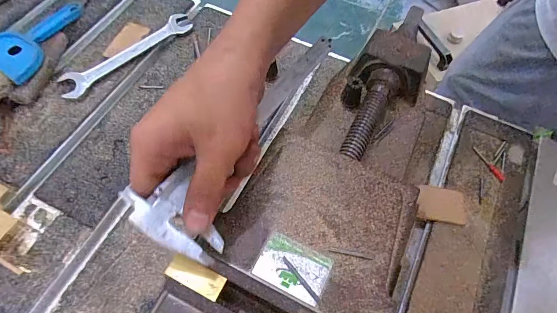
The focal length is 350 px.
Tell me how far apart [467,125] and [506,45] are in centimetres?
18.2

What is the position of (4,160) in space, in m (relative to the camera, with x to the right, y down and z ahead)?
(-0.309, 0.005, 0.398)

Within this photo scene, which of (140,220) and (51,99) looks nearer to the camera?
(140,220)

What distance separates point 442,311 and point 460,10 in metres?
1.16

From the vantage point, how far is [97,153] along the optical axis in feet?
1.33

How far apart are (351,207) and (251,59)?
0.14m

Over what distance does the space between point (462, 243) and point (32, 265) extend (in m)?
0.44

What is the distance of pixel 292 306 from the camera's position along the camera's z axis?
23.9 cm

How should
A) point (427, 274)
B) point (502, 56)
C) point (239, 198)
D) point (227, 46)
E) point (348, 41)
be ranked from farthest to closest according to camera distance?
point (348, 41) > point (502, 56) > point (427, 274) > point (239, 198) > point (227, 46)

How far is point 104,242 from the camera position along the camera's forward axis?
14.17 inches

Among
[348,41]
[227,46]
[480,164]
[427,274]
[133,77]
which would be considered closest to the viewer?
[227,46]

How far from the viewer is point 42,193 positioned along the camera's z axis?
15.04 inches

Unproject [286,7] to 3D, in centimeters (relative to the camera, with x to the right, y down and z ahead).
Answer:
(0.7, -11.4, 27.1)

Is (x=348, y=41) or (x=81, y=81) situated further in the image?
(x=348, y=41)

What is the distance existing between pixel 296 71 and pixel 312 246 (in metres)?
0.15

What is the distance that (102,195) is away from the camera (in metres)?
0.38

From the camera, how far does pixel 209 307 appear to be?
9.31 inches

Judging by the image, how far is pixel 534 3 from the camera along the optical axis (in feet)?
1.63

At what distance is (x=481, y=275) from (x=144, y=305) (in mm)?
331

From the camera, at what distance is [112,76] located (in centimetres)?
46.3

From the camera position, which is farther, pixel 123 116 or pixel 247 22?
pixel 123 116

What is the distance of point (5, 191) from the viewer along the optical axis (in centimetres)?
37.4

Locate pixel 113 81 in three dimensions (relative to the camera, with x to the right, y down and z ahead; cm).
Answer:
(-21.4, -9.7, 45.9)
